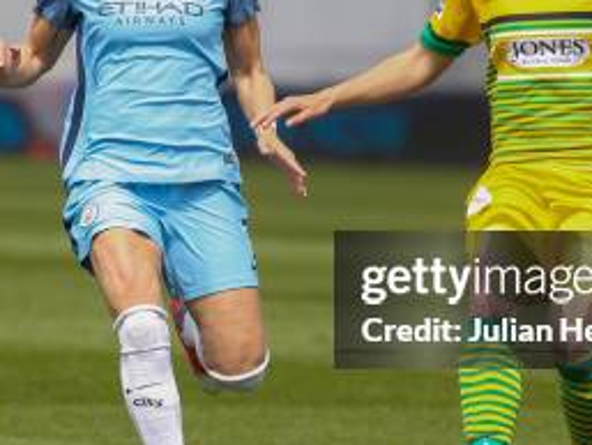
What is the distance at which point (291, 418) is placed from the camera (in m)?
23.5

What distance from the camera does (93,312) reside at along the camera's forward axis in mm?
32621

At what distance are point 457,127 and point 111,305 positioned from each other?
54587 mm

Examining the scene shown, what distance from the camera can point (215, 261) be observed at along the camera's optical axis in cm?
1750

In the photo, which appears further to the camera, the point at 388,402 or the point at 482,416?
the point at 388,402

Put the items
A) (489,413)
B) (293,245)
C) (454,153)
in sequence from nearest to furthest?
(489,413), (293,245), (454,153)

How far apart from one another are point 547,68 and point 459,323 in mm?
795

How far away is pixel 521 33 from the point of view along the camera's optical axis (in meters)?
16.7

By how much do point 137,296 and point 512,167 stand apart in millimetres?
1208

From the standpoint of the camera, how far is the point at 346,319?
82.4ft

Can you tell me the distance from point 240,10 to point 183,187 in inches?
28.3

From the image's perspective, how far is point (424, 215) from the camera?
49.6m

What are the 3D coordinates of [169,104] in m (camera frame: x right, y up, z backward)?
(-0.37, 0.34, -17.57)

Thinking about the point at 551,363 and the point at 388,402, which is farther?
the point at 388,402

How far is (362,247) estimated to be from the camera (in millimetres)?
30747

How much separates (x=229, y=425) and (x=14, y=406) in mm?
1166

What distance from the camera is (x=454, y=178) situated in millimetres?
66032

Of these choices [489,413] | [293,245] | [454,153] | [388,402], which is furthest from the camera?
[454,153]

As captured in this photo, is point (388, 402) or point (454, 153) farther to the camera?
point (454, 153)

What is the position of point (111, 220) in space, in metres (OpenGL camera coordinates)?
(-0.53, 0.01, -17.23)

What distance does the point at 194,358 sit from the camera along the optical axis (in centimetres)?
1797

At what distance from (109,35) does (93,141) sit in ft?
1.04

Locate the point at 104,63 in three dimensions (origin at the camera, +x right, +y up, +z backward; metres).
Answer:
(-0.57, 0.47, -17.71)
